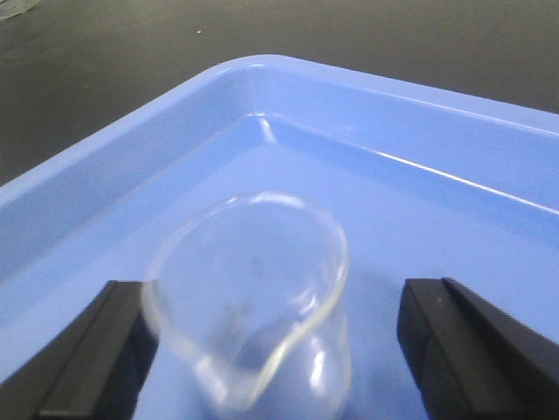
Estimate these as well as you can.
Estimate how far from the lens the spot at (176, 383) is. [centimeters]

15.4

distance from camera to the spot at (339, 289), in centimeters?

17.3

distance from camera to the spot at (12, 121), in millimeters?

333

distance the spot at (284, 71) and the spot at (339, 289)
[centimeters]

12.5

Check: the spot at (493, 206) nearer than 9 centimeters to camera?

Nope

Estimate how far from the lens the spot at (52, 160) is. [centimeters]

20.7

